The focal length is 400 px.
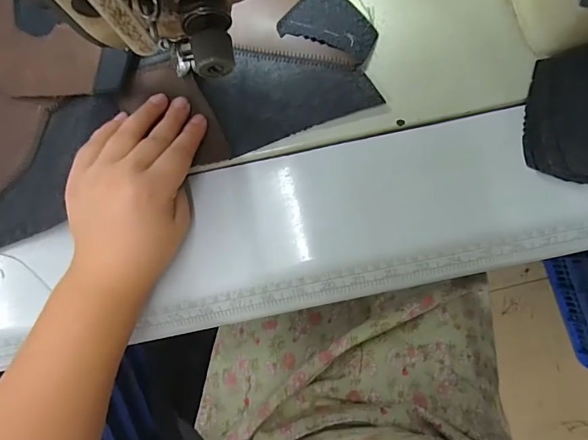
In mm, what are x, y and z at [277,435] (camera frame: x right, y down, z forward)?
(-16, 211, 396)

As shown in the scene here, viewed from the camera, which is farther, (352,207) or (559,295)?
(559,295)

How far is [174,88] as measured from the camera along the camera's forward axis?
0.32m

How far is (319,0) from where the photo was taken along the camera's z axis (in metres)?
0.32

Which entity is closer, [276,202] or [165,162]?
[165,162]

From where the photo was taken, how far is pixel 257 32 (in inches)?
12.57

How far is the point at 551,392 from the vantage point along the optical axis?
3.117 feet

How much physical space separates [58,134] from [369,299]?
35.3 cm

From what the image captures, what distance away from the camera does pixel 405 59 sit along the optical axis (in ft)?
1.05

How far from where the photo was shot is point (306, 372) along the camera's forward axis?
16.27 inches

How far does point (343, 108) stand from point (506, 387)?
952 mm

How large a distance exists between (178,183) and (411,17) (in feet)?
0.75

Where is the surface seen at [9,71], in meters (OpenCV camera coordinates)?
(-0.225, -0.118, 0.321)

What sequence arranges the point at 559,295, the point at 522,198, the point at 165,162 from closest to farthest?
the point at 165,162 < the point at 522,198 < the point at 559,295

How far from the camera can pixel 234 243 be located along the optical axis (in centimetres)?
31.8

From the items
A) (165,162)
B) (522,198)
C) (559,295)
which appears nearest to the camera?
(165,162)

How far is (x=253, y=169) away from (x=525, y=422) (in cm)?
101.7

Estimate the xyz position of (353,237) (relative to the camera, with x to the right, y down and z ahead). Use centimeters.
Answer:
(4.7, 1.3, 31.5)

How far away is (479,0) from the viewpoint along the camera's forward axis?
1.058 ft

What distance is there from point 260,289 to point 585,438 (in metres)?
1.05

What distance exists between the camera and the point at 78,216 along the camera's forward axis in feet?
0.90

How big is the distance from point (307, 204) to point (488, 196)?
14.3 centimetres

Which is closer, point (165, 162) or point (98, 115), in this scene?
point (165, 162)
